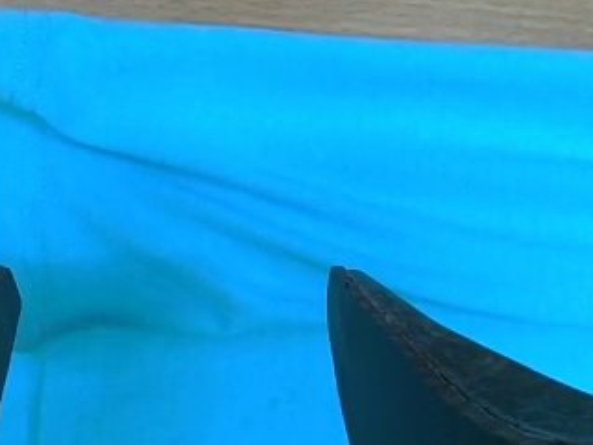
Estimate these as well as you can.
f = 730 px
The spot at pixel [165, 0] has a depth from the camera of 0.213 meters.
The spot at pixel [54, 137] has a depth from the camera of 0.206 meters.
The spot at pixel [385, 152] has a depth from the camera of 0.230 meters.
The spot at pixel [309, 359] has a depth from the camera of 0.229 meters.
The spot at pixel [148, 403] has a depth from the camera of 0.218 meters.
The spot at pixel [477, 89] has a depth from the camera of 0.235 meters.
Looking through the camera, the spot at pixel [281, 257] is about 0.225 meters away.
